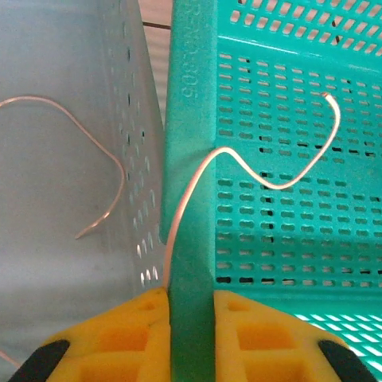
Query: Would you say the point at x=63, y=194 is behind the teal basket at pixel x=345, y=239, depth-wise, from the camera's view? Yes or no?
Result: No.
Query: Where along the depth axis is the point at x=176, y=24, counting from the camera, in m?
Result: Close to 0.109m.
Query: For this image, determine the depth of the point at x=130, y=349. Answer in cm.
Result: It's 7.2cm away.
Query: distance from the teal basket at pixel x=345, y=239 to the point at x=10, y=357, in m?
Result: I get 0.219m.
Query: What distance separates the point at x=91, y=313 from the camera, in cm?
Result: Roughly 17.1cm.
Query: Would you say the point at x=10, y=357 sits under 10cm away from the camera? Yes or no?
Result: No.
